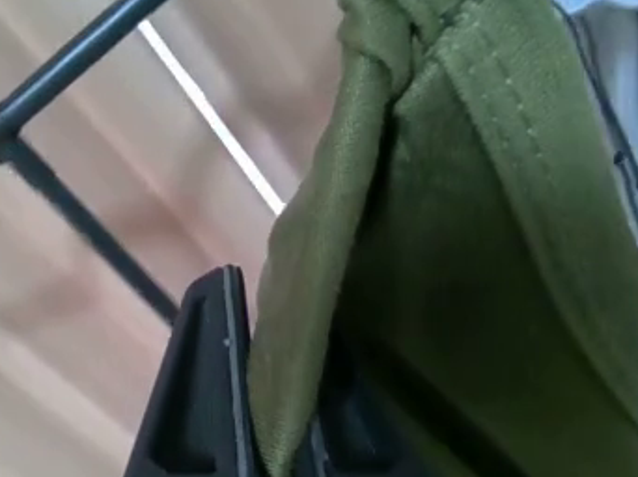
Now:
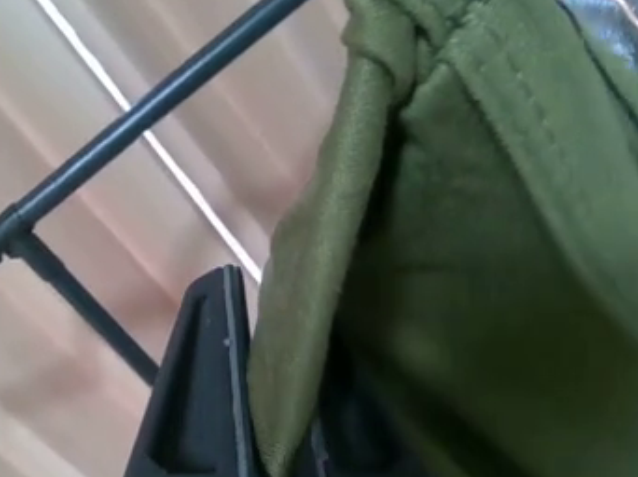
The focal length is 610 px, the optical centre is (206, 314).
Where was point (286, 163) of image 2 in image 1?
[302, 71]
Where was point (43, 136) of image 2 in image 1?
[37, 32]
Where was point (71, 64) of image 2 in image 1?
out of view
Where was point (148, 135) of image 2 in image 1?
[151, 32]
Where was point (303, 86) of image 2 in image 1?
out of view
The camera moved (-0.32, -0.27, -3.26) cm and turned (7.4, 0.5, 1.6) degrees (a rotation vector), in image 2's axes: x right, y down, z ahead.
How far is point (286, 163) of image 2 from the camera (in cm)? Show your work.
Same point in image 1: (302, 71)
Lens distortion: small
With the camera's turn undone = (302, 71) rotated by (-7.4, -0.5, -1.6) degrees = (287, 156)
Disparity in y = 156 − 163 = -7 px, too small to triangulate
Depth by eye ≈ 78.1 cm
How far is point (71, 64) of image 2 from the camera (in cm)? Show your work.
Same point in image 1: out of view, so can't triangulate
Depth by eye ≈ 65.2 cm
